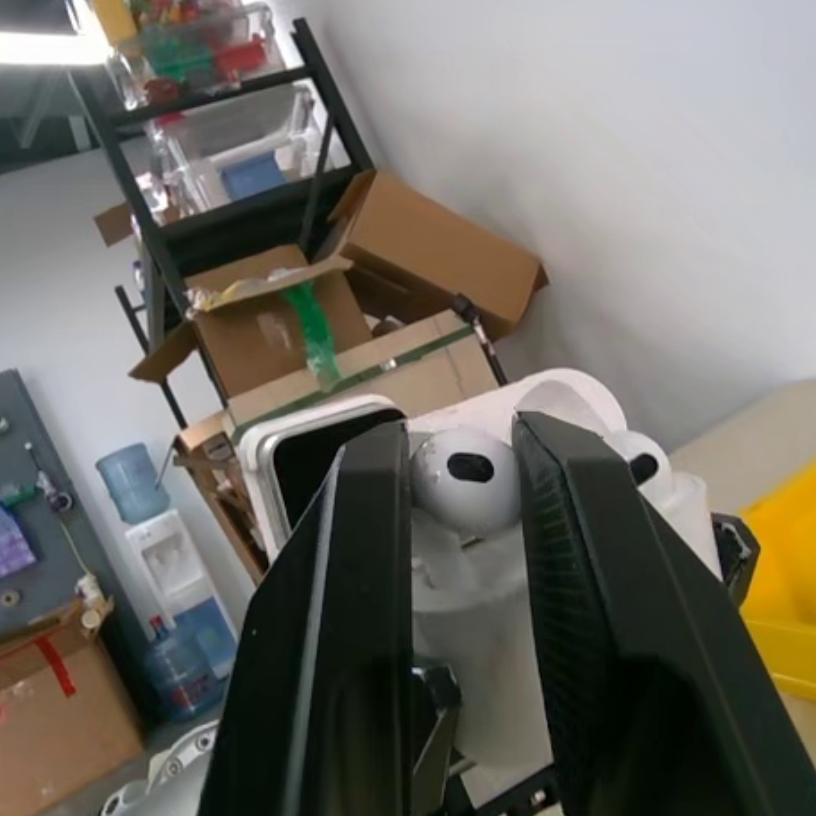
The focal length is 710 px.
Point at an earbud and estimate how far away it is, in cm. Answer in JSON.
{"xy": [460, 466], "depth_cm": 9.6}
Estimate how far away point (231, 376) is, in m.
1.016
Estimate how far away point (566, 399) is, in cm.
13.9
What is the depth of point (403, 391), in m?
1.056
